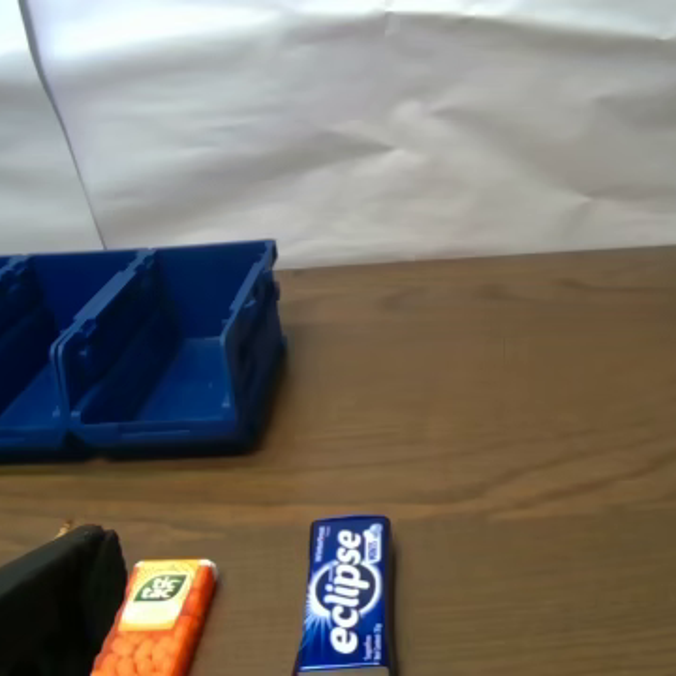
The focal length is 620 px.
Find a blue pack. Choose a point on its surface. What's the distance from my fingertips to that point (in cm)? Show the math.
Where the fingertips would meet: pixel (413, 533), depth: about 9.9 cm
Blue pack: pixel (350, 579), depth: about 26.4 cm
Forward = object depth - fingertip depth = 26.4 - 9.9 = 16.5 cm
Right of the fingertips: about -2.7 cm
Down from the fingertips: about 7.1 cm
Total distance = sqrt(forward^2 + right^2 + down^2) = sqrt(16.5^2 + (-2.7)^2 + 7.1^2) = 18.2 cm
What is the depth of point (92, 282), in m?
0.478
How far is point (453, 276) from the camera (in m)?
0.583
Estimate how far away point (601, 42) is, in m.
0.523
